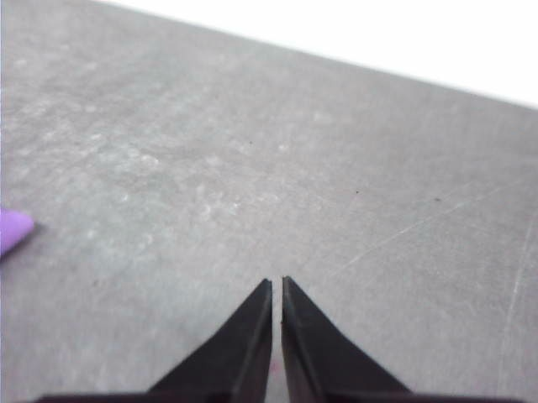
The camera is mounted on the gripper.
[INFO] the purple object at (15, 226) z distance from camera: 13 inches
